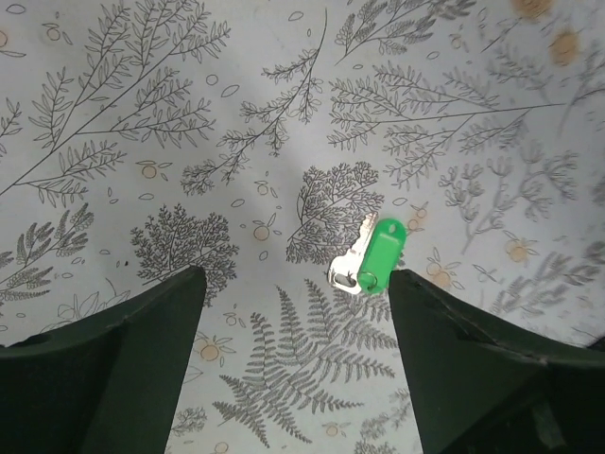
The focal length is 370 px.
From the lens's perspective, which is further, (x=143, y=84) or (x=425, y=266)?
(x=425, y=266)

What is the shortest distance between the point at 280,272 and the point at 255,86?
0.11m

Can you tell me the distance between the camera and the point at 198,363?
0.23 meters

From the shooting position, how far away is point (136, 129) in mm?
202

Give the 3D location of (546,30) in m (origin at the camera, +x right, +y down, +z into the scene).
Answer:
(0.152, -0.126, 0.228)

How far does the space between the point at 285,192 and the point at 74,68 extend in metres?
0.13

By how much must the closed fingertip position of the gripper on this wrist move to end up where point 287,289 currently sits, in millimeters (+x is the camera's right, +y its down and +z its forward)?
(-7, 17, 79)

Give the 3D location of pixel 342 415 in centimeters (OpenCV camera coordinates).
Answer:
(2.6, 12.4, 24.7)

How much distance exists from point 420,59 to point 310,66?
0.07 m

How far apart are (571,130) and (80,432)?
0.30 metres

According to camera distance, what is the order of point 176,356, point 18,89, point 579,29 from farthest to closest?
point 579,29, point 18,89, point 176,356

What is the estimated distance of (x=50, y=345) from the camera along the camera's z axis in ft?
0.23

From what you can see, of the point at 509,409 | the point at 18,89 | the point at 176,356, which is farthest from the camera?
the point at 18,89

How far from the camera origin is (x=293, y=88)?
0.21 m

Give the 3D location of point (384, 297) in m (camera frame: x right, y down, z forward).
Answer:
(0.052, 0.042, 0.238)

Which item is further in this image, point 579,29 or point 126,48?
point 579,29

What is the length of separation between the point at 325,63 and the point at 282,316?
15.3 centimetres

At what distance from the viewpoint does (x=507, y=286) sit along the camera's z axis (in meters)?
0.25

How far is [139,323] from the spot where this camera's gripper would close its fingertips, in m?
0.07

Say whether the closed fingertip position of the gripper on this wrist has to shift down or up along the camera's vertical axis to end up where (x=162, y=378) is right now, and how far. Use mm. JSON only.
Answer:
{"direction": "down", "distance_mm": 25}

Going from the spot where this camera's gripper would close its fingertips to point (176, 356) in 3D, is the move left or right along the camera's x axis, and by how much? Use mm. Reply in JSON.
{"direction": "left", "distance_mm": 38}

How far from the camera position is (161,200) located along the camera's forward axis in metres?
0.21

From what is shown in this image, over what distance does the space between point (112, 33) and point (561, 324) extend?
0.34m

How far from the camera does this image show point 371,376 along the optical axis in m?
0.25

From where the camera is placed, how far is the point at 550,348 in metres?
0.07

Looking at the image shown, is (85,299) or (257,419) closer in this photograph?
(85,299)

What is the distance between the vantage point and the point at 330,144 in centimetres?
21.9
